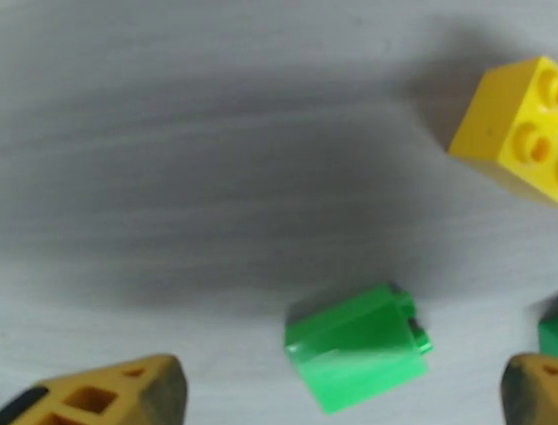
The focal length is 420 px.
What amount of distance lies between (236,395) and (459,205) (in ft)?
0.35

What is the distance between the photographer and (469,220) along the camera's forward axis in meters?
0.13

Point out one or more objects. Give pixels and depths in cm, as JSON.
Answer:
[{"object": "glossy green sloped brick", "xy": [355, 360], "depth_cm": 12.5}]

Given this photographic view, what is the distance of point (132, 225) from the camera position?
0.14 m

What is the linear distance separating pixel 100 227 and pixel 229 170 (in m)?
0.05

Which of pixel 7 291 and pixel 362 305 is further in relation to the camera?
pixel 7 291

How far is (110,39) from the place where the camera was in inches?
4.98

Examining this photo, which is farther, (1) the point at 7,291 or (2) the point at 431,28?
(1) the point at 7,291

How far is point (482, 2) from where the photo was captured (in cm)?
11.7

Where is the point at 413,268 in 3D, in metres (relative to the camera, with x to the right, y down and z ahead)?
(0.045, 0.019, 0.136)

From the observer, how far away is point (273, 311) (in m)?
0.14

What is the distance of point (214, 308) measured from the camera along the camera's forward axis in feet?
0.47

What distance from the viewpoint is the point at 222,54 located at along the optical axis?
12.6cm

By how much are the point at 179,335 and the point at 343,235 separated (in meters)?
0.07

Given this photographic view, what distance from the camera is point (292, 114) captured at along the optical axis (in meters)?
0.13

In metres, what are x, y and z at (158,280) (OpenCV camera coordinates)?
(-0.043, 0.024, 0.142)
